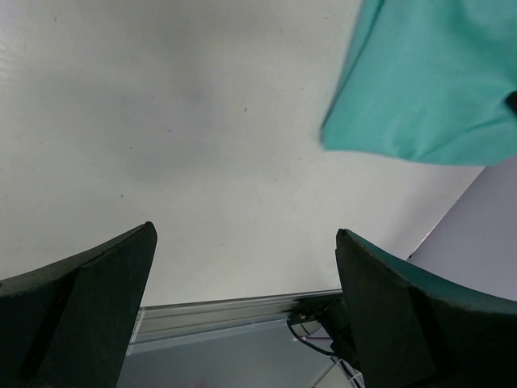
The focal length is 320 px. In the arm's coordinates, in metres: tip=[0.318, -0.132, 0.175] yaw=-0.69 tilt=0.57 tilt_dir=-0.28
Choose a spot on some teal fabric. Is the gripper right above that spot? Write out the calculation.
Teal fabric: pixel (428, 80)
Going straight down, the gripper lands at: (152, 110)
Gap right in the picture: about 0.303 m
Gap up in the picture: about -0.009 m (measured in the arm's xy plane; from this camera angle, the point appears above the landing spot)
Picture right, in the arm's axes = (cos(yaw), sin(yaw)) = (cos(-0.69), sin(-0.69)) = (0.771, -0.637)
Picture up, in the arm's axes = (-sin(yaw), cos(yaw)) = (0.637, 0.771)
Move = gap right * picture right + gap up * picture up = 0.303 * (0.771, -0.637) + (-0.009) * (0.637, 0.771) = (0.228, -0.200) m
New position = tip + move = (0.318, -0.132) + (0.228, -0.200) = (0.546, -0.332) m
Length of the move = sqrt(0.228^2 + (-0.200)^2) = 0.303 m
Lined up (within 0.02 m)? 0.303 >= 0.02, so no
